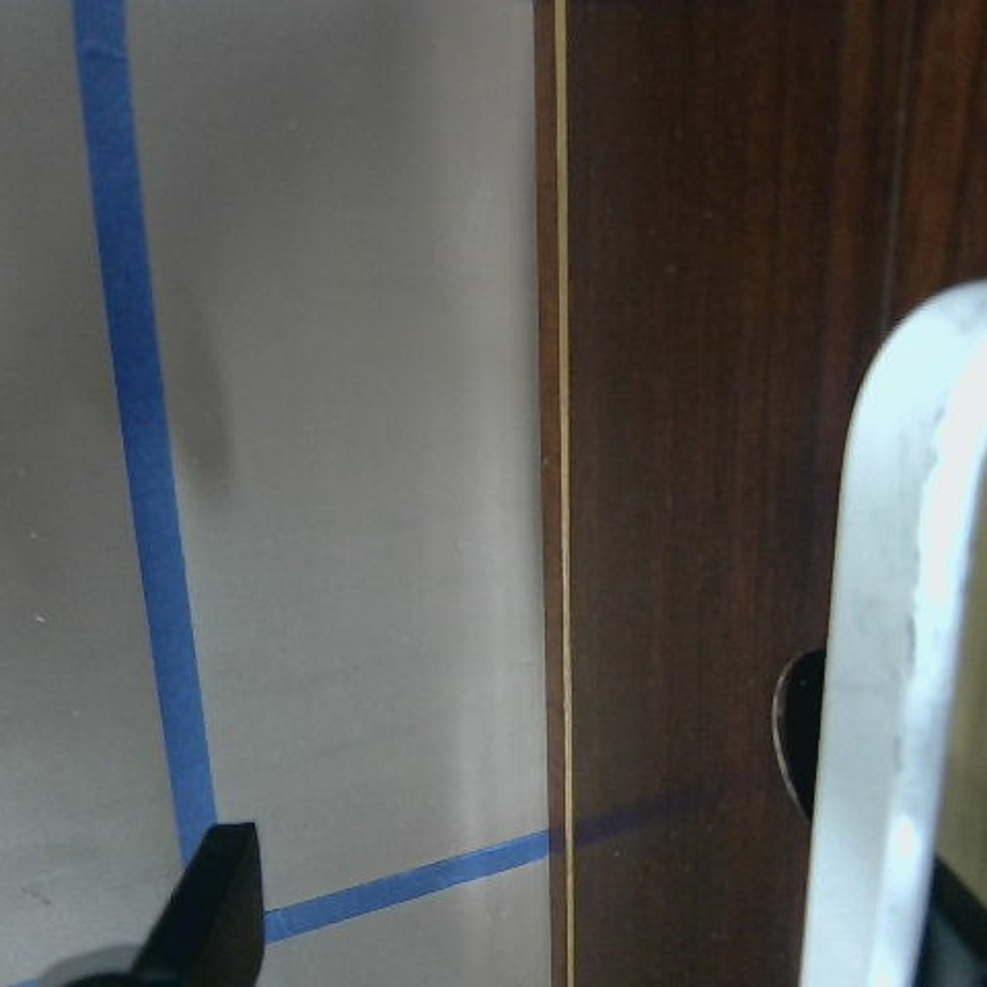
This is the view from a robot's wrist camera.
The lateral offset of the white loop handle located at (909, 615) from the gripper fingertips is 4.1 cm right.
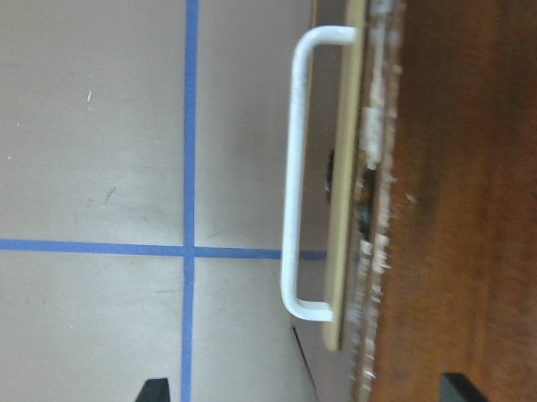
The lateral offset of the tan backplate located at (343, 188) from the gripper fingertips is 2.6 cm right.
